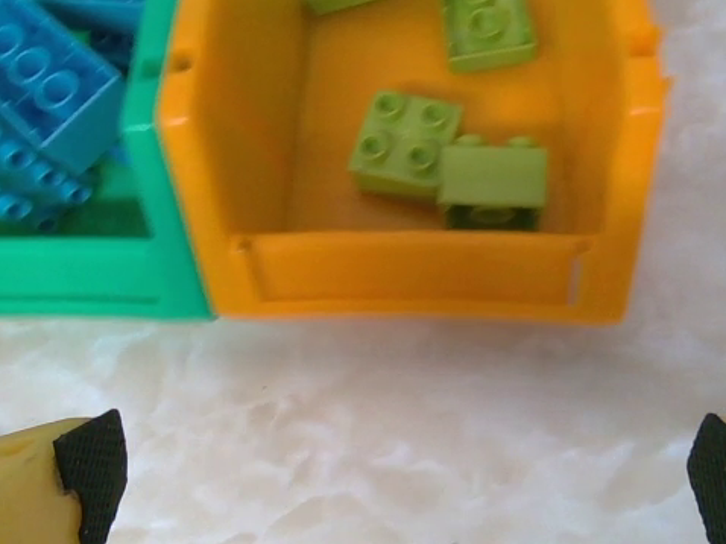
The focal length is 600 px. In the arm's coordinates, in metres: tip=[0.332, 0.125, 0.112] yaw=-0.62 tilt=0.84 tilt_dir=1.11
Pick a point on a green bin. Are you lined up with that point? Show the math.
Green bin: at (119, 260)
Going straight down, the gripper lands at: (457, 453)
Offset right in the image: about -0.093 m
Offset up in the image: about 0.053 m
Image right, in the arm's axes = (cos(yaw), sin(yaw)) = (cos(-0.62), sin(-0.62)) = (0.814, -0.581)
Image up, in the arm's axes = (-sin(yaw), cos(yaw)) = (0.581, 0.814)
Move = offset right * image right + offset up * image up = -0.093 * (0.814, -0.581) + 0.053 * (0.581, 0.814) = (-0.045, 0.097) m
Goal = tip + move = (0.332, 0.125) + (-0.045, 0.097) = (0.287, 0.222) m
Length of the move = sqrt((-0.045)^2 + 0.097^2) = 0.107 m
Lined up (within 0.02 m)? 0.107 >= 0.02, so no
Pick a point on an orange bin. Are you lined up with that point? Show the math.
Orange bin: at (271, 82)
Going straight down, the gripper lands at: (457, 453)
Offset right in the image: about -0.055 m
Offset up in the image: about 0.117 m
Image right, in the arm's axes = (cos(yaw), sin(yaw)) = (cos(-0.62), sin(-0.62)) = (0.814, -0.581)
Image up, in the arm's axes = (-sin(yaw), cos(yaw)) = (0.581, 0.814)
Move = offset right * image right + offset up * image up = -0.055 * (0.814, -0.581) + 0.117 * (0.581, 0.814) = (0.023, 0.127) m
Goal = tip + move = (0.332, 0.125) + (0.023, 0.127) = (0.355, 0.252) m
Length of the move = sqrt(0.023^2 + 0.127^2) = 0.129 m
Lined up (within 0.02 m)? 0.129 >= 0.02, so no
